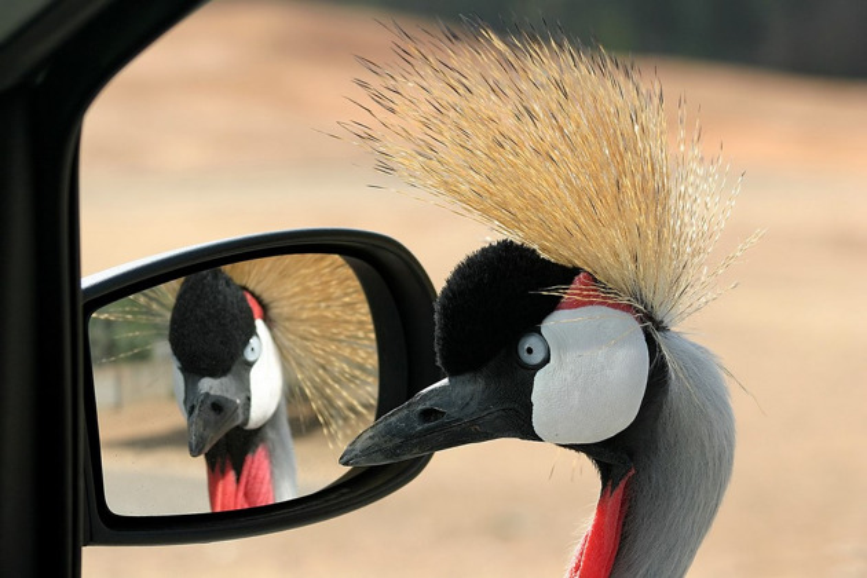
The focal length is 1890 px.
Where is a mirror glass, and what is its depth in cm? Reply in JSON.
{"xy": [231, 384], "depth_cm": 75.4}
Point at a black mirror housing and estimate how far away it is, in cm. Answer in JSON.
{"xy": [397, 379], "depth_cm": 84.9}
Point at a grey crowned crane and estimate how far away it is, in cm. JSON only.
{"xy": [564, 280], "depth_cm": 72.8}
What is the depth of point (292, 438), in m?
0.799
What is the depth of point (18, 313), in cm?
57.3
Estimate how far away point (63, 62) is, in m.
0.559
